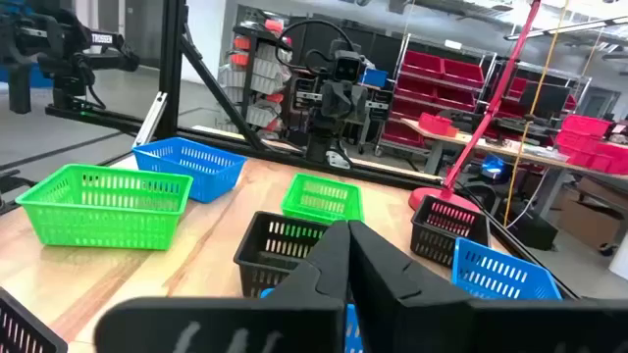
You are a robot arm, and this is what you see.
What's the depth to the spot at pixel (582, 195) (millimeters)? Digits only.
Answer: 3087
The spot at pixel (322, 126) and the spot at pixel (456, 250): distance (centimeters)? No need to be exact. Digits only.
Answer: 41
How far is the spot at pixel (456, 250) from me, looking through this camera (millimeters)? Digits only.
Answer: 398
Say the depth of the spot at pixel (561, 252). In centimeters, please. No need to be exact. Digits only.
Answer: 259
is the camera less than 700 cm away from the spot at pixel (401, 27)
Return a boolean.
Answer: True
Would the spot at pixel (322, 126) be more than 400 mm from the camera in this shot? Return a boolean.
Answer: True
